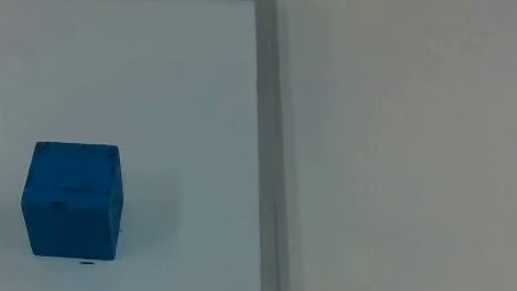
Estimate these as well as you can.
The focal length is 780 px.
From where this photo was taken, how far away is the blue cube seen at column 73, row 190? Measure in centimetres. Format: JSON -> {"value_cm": 42.9}
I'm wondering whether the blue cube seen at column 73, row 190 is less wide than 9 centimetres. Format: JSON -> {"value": true}
